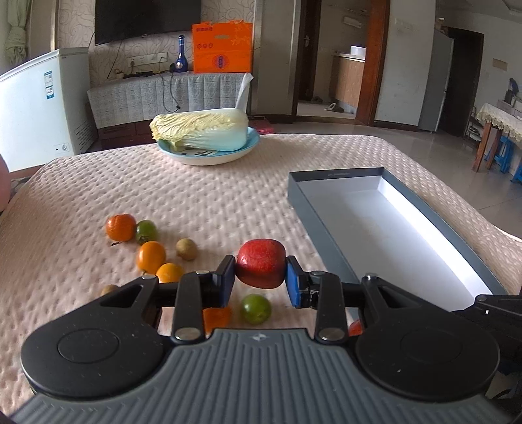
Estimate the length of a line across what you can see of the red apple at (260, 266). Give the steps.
Real size ≈ 2.9 cm
Endpoints: (260, 239), (260, 288)
Size in pixels = 288 - 239 = 49 px
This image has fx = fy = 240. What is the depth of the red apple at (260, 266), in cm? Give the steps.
Depth = focal length · real size / size in pixels = 240 · 2.9 / 49 = 14.2 cm
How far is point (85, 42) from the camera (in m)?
1.312
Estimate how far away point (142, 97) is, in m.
1.449
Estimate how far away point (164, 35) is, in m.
1.522
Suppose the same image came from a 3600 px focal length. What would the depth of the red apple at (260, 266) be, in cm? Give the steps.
Depth = focal length · real size / size in pixels = 3600 · 2.9 / 49 = 213.1 cm
